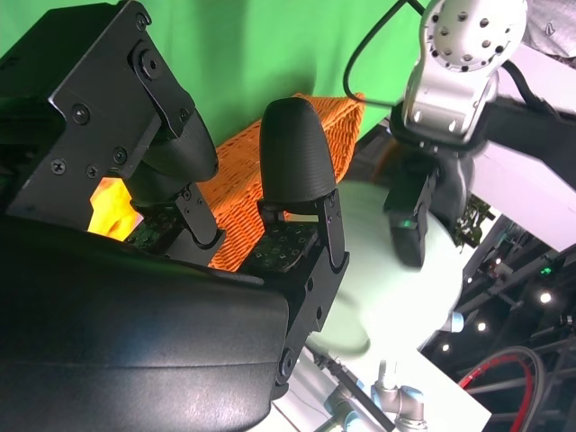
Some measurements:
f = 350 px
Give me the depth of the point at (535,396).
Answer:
Somewhere near 3.59 m.
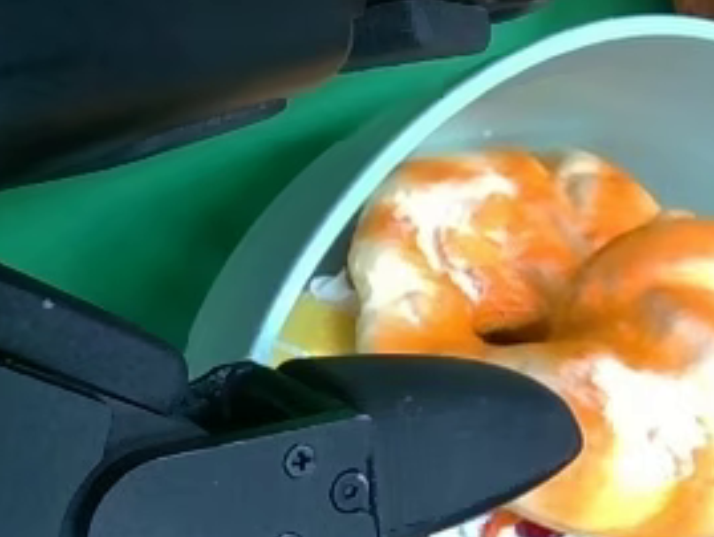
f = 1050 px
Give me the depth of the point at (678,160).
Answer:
Somewhere near 0.26 m.
